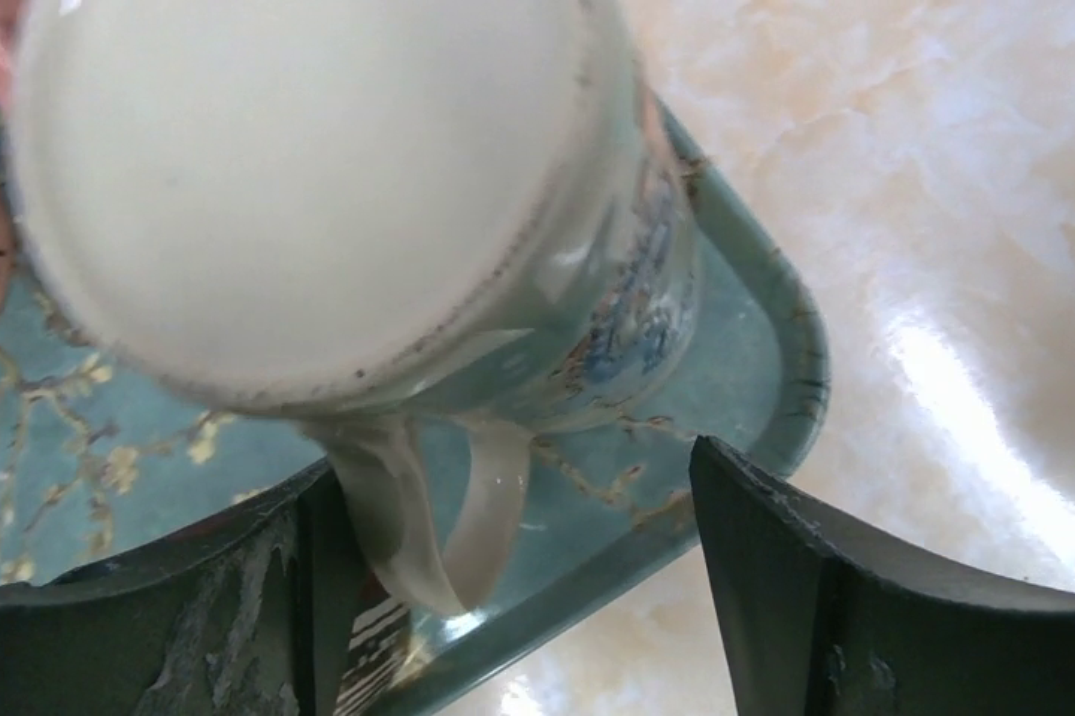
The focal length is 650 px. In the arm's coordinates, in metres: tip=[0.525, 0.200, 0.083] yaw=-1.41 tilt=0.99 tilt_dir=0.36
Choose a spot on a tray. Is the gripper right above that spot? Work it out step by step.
Tray: at (804, 360)
Going straight down, the gripper lands at: (589, 444)
Offset right in the picture ≈ 0.063 m
Offset up in the picture ≈ 0.023 m
Picture right, in the arm's axes = (cos(yaw), sin(yaw)) = (cos(-1.41), sin(-1.41)) = (0.160, -0.987)
Picture up, in the arm's axes = (-sin(yaw), cos(yaw)) = (0.987, 0.160)
Move = offset right × picture right + offset up × picture up = 0.063 × (0.160, -0.987) + 0.023 × (0.987, 0.160) = (0.033, -0.059) m
New position = tip + move = (0.525, 0.200) + (0.033, -0.059) = (0.558, 0.141) m
Distance to move = √(0.033² + (-0.059)²) = 0.068 m
Lined up (within 0.02 m)? 0.068 ≥ 0.02, so no
